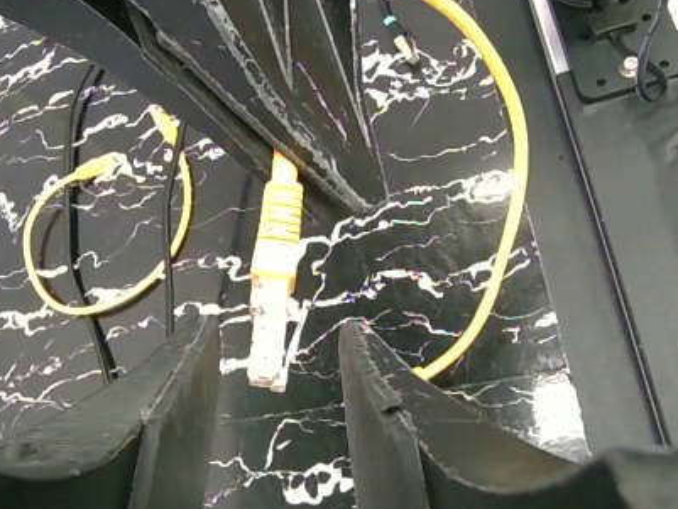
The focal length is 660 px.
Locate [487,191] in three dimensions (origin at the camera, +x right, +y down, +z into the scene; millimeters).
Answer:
(106, -45, 485)

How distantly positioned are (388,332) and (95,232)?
297mm

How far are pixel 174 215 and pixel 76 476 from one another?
529mm

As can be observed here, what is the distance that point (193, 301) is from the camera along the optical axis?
0.537m

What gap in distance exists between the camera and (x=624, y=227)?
0.444 metres

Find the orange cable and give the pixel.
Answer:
(519, 163)

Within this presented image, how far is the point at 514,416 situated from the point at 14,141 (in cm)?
56.5

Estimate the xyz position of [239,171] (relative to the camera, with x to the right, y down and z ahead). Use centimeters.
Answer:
(-8.6, -7.1, 56.2)

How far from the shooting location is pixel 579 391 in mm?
425

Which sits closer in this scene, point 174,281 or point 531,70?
point 531,70

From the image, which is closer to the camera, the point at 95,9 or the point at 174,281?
the point at 95,9

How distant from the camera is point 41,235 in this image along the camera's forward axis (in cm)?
61.8

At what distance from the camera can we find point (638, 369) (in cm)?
42.0

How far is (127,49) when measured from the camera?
0.133m

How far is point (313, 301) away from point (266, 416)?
3.64 inches

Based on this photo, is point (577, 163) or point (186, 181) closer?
point (577, 163)

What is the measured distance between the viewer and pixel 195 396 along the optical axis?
11.5 cm

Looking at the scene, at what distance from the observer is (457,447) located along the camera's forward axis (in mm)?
82
